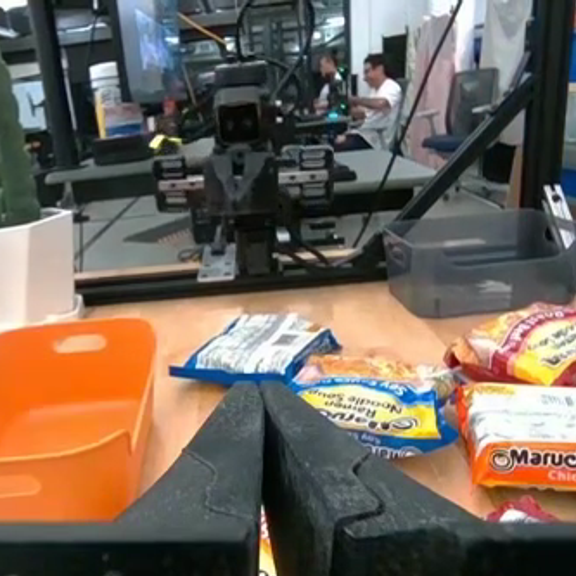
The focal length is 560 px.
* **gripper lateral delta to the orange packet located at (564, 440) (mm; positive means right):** 190
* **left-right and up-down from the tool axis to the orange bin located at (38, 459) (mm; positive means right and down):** [-102, 114]
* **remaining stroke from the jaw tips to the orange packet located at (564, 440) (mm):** 179
